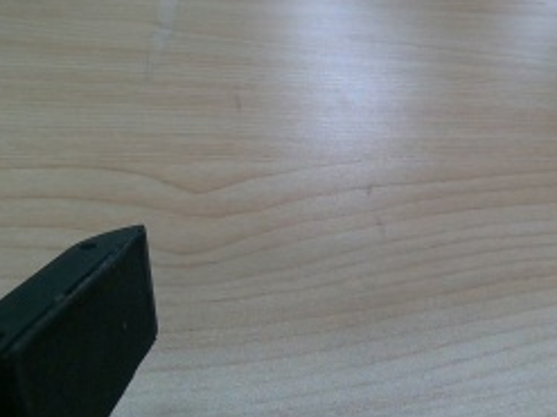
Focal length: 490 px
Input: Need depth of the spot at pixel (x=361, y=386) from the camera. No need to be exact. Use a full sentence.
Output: Measured from the camera, the spot at pixel (x=361, y=386) is 121mm away.
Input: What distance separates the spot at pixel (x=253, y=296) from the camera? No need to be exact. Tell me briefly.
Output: The spot at pixel (x=253, y=296) is at a depth of 139mm.
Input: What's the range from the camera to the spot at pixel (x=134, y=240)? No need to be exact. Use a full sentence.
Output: Seen from the camera, the spot at pixel (x=134, y=240) lies at a depth of 87mm.
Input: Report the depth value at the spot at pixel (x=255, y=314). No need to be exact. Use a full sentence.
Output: Looking through the camera, the spot at pixel (x=255, y=314) is about 135mm away.
